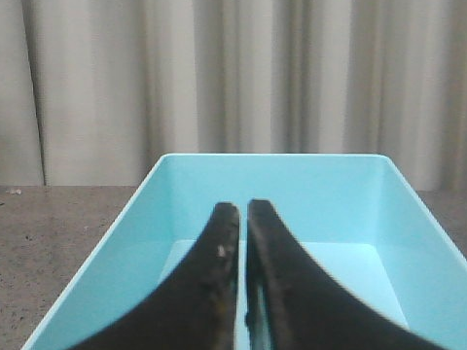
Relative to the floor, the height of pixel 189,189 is 6.8 centimeters.
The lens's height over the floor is 27.1 centimeters.
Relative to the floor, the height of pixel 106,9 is 26.0 centimeters.
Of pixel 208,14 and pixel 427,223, pixel 427,223 is lower.
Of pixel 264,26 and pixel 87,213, pixel 264,26 is higher.
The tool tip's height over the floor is 21.0 centimeters.
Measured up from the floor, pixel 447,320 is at 6.4 centimeters.
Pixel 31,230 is 0.0 centimeters above the floor.
